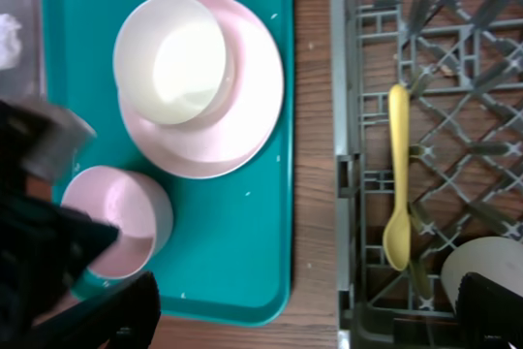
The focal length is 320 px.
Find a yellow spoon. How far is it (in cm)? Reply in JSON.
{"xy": [397, 234], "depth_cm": 26.7}
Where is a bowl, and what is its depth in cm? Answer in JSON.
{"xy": [172, 57], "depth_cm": 34.1}
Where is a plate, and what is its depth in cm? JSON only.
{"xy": [199, 149], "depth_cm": 34.3}
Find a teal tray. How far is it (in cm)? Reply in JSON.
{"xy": [220, 267], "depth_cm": 35.2}
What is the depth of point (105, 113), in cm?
37.2
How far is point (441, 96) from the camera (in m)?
0.281
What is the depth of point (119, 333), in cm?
7.8
